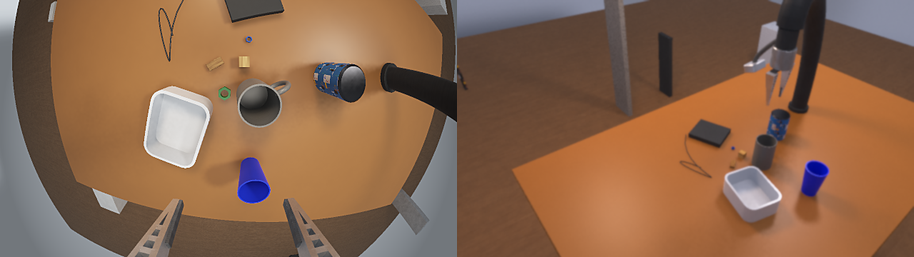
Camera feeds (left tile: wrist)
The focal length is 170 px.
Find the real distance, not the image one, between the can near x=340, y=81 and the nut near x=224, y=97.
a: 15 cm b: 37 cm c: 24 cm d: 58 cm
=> c
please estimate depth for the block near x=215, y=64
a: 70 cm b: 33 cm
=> b
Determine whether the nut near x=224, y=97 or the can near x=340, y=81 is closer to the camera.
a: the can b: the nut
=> a
